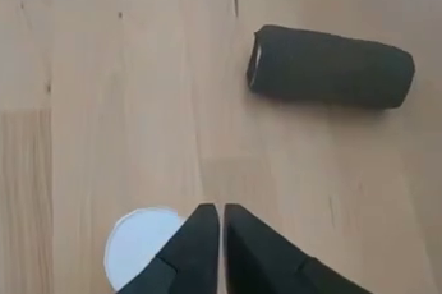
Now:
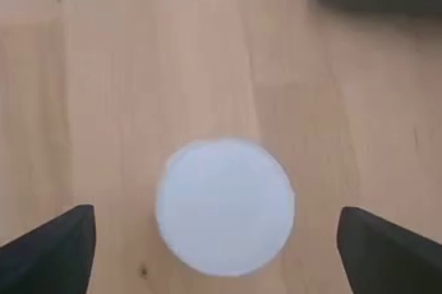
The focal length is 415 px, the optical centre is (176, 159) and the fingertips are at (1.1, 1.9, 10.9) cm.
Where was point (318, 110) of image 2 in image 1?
[251, 180]
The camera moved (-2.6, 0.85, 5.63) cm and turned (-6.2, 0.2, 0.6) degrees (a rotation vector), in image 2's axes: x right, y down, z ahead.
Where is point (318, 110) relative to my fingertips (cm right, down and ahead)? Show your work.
Match in image 1: (251, 180)
Lens distortion: small
With the camera's turn undone = (251, 180) rotated by (6.2, -0.2, -0.6) degrees = (250, 134)
Parallax in x = 250 − 318 = -68 px
Pixels from centre = 250 − 176 = 74 px
Depth = (focal length × move right − pixels from centre × move ahead) / parallax = (415 × (-2.6) − 74 × 5.63) / (-68) = (-1079 − 416.62) / (-68) = -1495.62 / (-68) = 22.0 cm
Right of the camera = (x − centre x) × depth / focal length = (318 − 176) × 22.0 / 415 = 7.5 cm
Down from the camera = (y − centre y) × depth / focal length = (110 − 159) × 22.0 / 415 = -2.6 cm
From the fingertips = (right, down, depth) − fingertips = (7.5, -2.6, 22.0) − (1.1, 1.9, 10.9) = (6.4, -4.5, 11.1) cm
Between the fingers? no
